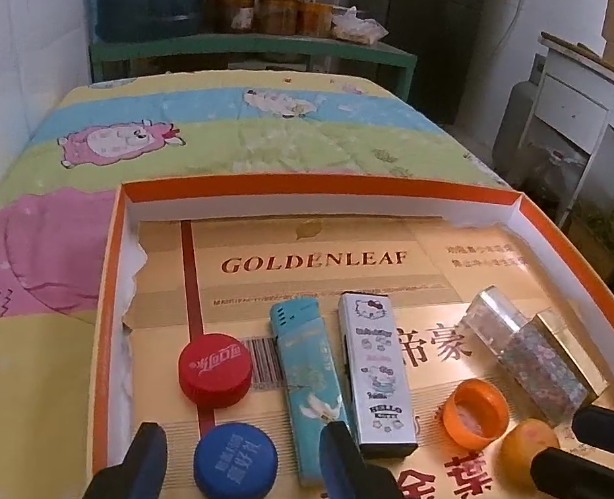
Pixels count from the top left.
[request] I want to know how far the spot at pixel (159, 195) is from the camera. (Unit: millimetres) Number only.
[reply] 225
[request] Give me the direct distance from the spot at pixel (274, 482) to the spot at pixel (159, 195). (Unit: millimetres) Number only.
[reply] 170
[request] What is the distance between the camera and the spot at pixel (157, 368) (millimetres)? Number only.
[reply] 156
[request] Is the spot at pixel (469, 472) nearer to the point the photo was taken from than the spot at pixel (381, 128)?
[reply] Yes.
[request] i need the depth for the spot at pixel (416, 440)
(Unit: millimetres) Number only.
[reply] 138
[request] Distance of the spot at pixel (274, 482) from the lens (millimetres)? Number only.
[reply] 127
